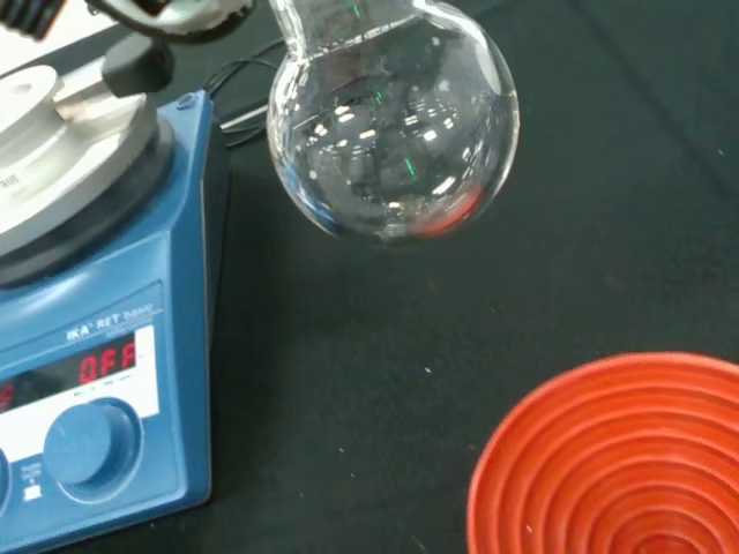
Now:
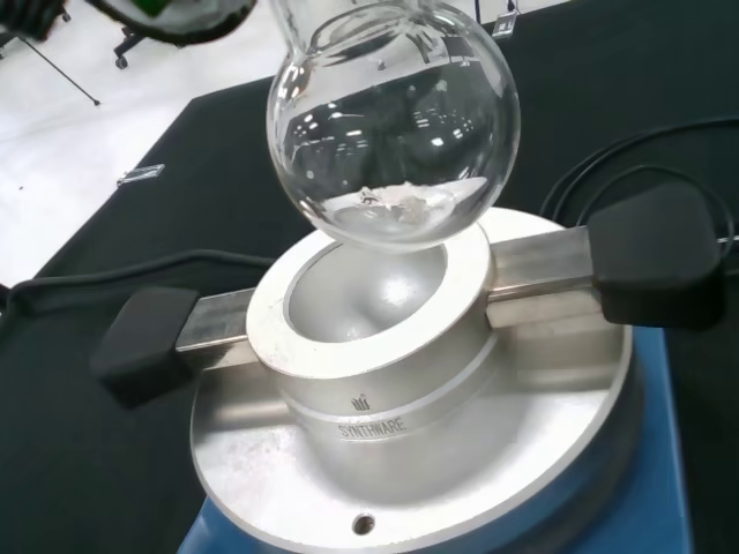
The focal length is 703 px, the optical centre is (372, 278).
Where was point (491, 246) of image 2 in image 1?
[61, 78]
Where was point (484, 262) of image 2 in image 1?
[52, 80]
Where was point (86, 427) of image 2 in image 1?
out of view
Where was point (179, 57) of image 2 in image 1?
out of view
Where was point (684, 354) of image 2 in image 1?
[258, 162]
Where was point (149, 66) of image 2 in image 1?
out of view
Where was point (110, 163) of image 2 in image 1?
out of view
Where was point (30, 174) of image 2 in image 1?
out of view
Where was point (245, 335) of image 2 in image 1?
out of view
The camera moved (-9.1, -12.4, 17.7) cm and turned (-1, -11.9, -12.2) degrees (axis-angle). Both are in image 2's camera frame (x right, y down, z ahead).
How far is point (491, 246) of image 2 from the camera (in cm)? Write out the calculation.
Match in image 1: (61, 78)
Lens distortion: small
Without the rotation = (61, 78) rotated by (1, 11.9, 12.2) degrees = (267, 34)
Parallax in x = 267 − 491 = -224 px
Pixels from centre = 267 − 372 = -105 px
Depth = (focal length × move right − pixels from centre × move ahead) ÷ parallax = (703 × (-9.1) − (-105) × 17.7) ÷ (-224) = (-6397.3 − (-1858.5)) ÷ (-224) = -4538.8 ÷ (-224) = 20.3 cm
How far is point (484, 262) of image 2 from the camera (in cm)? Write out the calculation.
Match in image 1: (52, 80)
Lens distortion: small
Without the rotation = (52, 80) rotated by (1, 11.9, 12.2) degrees = (259, 35)
Parallax in y = 35 − 262 = -227 px
Pixels from centre = 35 − 278 = -243 px
Depth = (focal length × move down − pixels from centre × move ahead) ÷ parallax = (703 × (-12.4) − (-243) × 17.7) ÷ (-227) = (-8717.2 − (-4301.1)) ÷ (-227) = -4416.1 ÷ (-227) = 19.5 cm
